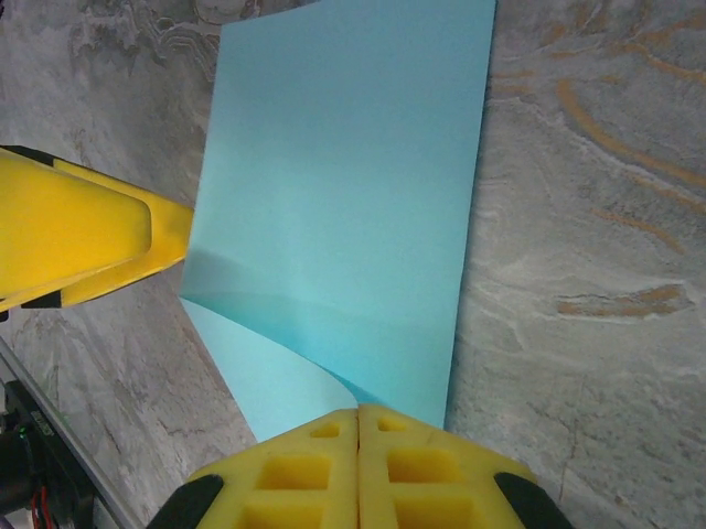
### What's the distance from my viewpoint to point (x=341, y=380)?
134 mm

### Measured from the camera, is point (x=474, y=395) farther than point (x=170, y=271)?
no

### Quick one: depth of point (x=238, y=117)?
163 mm

### Tell me if point (x=621, y=183) is beyond 200 mm from the camera.
no

### Quick check: how far is point (x=474, y=395) from point (x=621, y=183)?
61 mm

